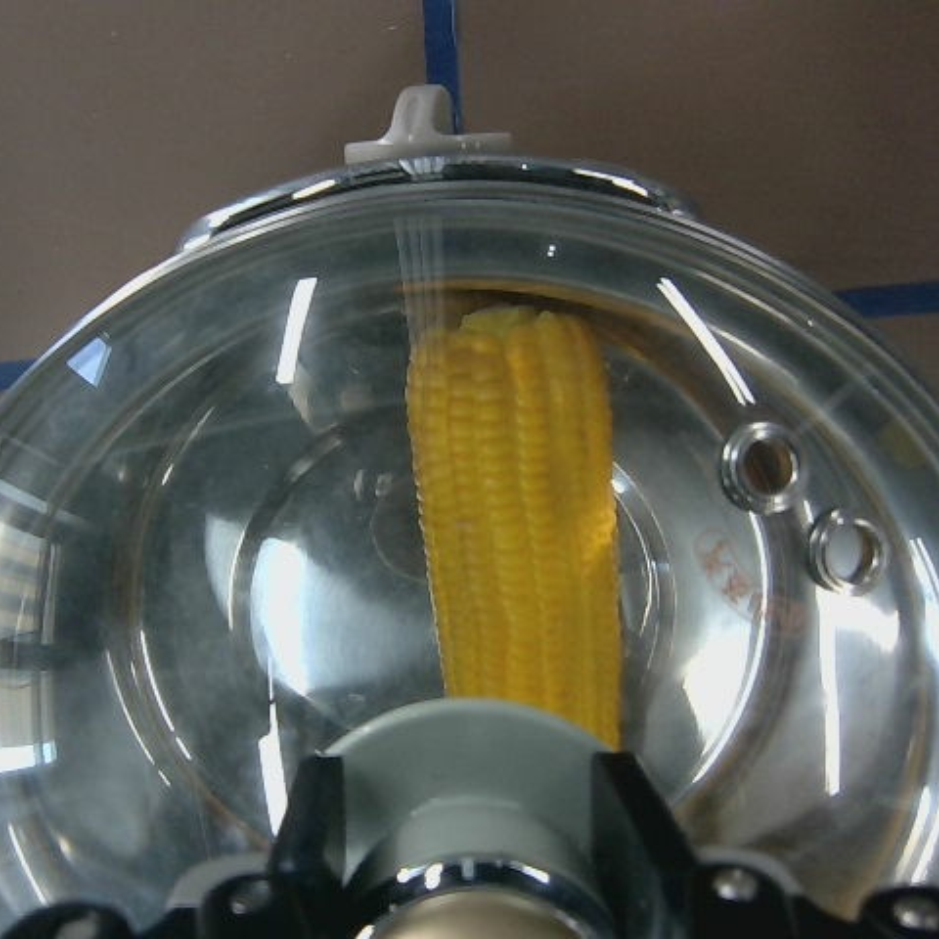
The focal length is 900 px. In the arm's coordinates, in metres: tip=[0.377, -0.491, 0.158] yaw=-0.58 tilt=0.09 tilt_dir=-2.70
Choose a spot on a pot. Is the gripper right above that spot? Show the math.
Pot: at (161, 587)
Spot straight below the gripper: (466, 803)
Error right in the image ≈ -0.086 m
Error up in the image ≈ 0.008 m
Image right, in the arm's axes = (cos(yaw), sin(yaw)) = (cos(-0.58), sin(-0.58)) = (0.836, -0.548)
Image up, in the arm's axes = (-sin(yaw), cos(yaw)) = (0.548, 0.836)
Move = error right · image right + error up · image up = -0.086 · (0.836, -0.548) + 0.008 · (0.548, 0.836) = (-0.068, 0.054) m
New position = tip + move = (0.377, -0.491) + (-0.068, 0.054) = (0.309, -0.437) m
Length of the move = √((-0.068)² + 0.054²) = 0.087 m
Lined up (within 0.02 m)? 0.087 ≥ 0.02, so no
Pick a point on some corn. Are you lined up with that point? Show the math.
Corn: at (507, 402)
Spot straight below the gripper: (466, 803)
Error right in the image ≈ 0.011 m
Error up in the image ≈ 0.066 m
Image right, in the arm's axes = (cos(yaw), sin(yaw)) = (cos(-0.58), sin(-0.58)) = (0.836, -0.548)
Image up, in the arm's axes = (-sin(yaw), cos(yaw)) = (0.548, 0.836)
Move = error right · image right + error up · image up = 0.011 · (0.836, -0.548) + 0.066 · (0.548, 0.836) = (0.045, 0.049) m
New position = tip + move = (0.377, -0.491) + (0.045, 0.049) = (0.422, -0.442) m
Length of the move = √(0.045² + 0.049²) = 0.067 m
Lined up (within 0.02 m)? 0.067 ≥ 0.02, so no
